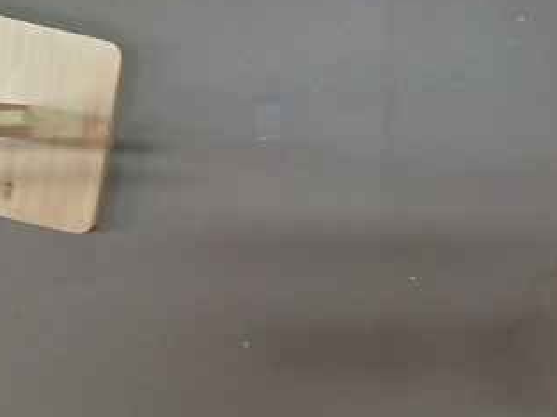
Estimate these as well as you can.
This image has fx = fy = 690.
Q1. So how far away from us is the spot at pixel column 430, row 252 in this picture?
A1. 0.567 metres

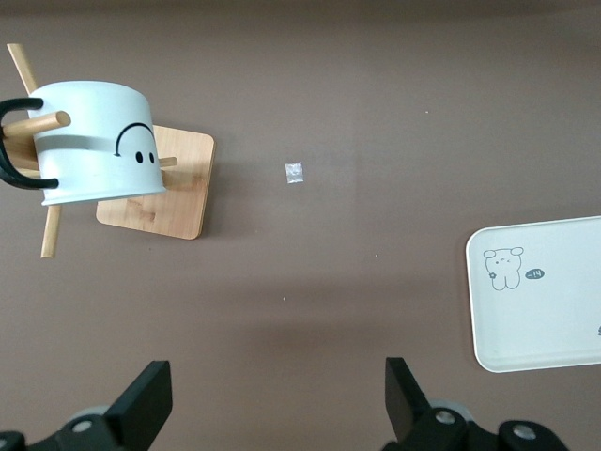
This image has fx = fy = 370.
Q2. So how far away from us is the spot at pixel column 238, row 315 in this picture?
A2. 0.563 metres

